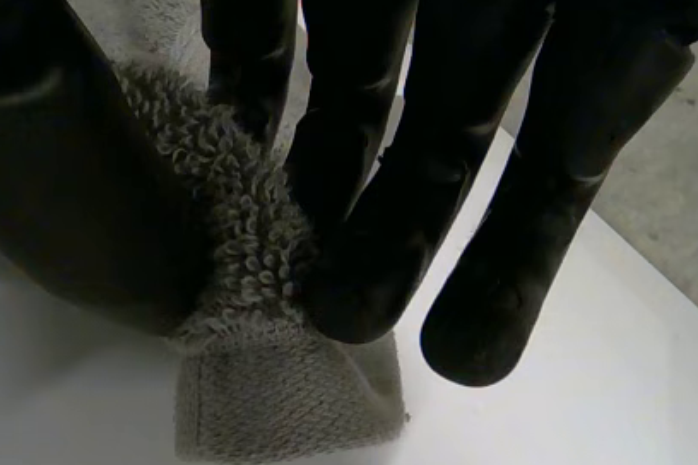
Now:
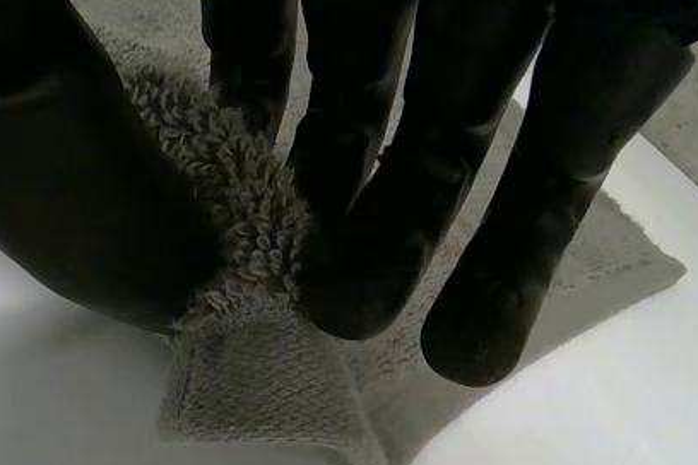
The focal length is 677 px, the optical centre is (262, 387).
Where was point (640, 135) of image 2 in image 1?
hidden
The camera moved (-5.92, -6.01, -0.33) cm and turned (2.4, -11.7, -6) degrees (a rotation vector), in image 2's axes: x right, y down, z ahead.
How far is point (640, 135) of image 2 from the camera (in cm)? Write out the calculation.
Same point in image 1: hidden, so can't triangulate
Depth ≈ 61.1 cm
